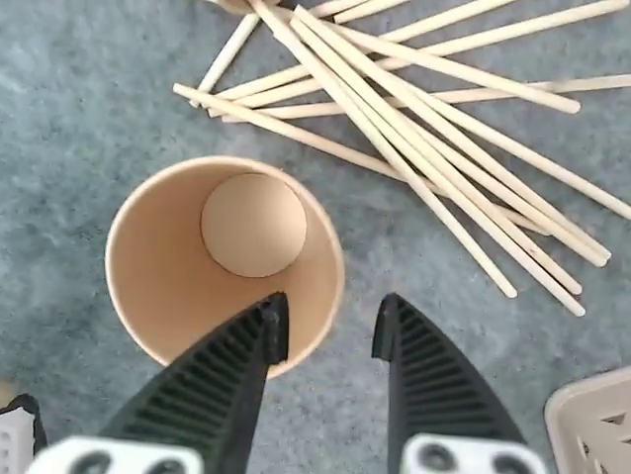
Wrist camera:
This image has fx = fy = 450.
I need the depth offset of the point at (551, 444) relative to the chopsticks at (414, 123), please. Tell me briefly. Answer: Around 0.048 m deeper.
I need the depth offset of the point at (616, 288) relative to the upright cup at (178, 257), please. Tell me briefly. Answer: Around 0.040 m deeper.
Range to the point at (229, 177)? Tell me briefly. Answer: 0.225 m.
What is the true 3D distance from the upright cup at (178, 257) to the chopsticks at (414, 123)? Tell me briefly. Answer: It comes to 0.130 m.
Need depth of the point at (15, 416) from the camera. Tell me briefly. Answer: Approximately 0.238 m.
